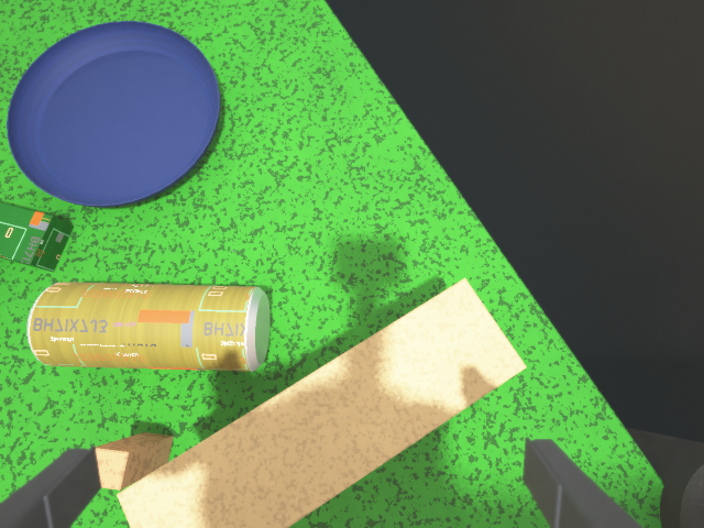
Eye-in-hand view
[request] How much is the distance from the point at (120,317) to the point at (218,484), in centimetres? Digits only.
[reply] 12
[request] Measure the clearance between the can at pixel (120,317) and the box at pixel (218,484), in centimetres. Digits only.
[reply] 2
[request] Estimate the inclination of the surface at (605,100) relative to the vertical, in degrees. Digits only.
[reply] 0
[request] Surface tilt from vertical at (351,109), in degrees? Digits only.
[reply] 90
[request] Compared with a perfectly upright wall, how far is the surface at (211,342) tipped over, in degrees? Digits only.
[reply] 65
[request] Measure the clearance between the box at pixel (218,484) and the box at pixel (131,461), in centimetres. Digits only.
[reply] 2
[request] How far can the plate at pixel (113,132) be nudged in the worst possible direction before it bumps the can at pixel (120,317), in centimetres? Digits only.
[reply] 6
